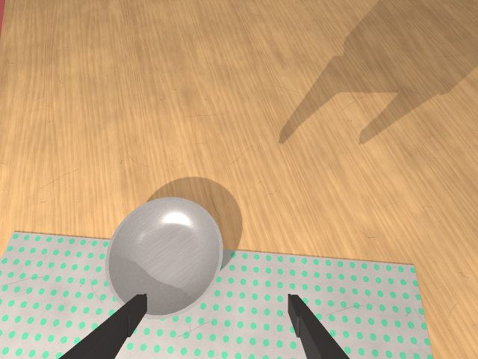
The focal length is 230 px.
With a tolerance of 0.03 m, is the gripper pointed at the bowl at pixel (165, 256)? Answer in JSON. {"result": false}
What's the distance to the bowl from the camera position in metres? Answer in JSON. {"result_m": 0.237}
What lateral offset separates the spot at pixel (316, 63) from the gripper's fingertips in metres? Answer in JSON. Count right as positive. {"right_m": 0.129}
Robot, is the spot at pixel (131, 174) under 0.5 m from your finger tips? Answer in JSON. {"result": true}
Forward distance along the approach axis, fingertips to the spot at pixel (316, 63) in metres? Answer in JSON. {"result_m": 0.245}
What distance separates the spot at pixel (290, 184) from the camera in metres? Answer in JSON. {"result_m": 0.275}
